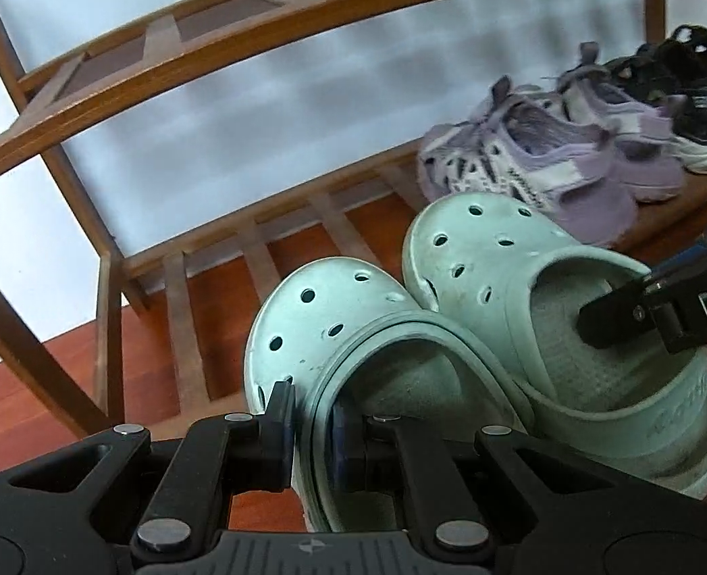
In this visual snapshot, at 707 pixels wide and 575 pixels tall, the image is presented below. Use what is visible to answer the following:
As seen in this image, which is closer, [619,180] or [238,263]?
[619,180]

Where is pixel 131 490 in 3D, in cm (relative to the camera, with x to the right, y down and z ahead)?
(-3.9, 3.6, 7.9)

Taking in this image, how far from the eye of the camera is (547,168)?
11.86 inches

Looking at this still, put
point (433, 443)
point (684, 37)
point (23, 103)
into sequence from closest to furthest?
point (433, 443) < point (23, 103) < point (684, 37)

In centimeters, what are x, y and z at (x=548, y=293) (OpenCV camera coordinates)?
(6.5, 0.2, 16.2)

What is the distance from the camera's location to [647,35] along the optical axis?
1.681 feet

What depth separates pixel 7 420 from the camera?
0.390m

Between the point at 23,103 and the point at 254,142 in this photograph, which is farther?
the point at 254,142

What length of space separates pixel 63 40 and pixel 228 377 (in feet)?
0.976

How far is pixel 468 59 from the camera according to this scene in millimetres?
458

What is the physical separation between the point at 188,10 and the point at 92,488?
35.4 centimetres

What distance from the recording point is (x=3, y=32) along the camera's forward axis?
281mm

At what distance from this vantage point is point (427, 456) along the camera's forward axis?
0.283ft

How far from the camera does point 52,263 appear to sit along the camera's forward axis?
42.3cm

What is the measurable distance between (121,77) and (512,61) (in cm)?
43.3

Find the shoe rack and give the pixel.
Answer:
(197, 257)

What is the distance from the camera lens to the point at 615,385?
0.150m

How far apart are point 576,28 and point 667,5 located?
0.184 metres
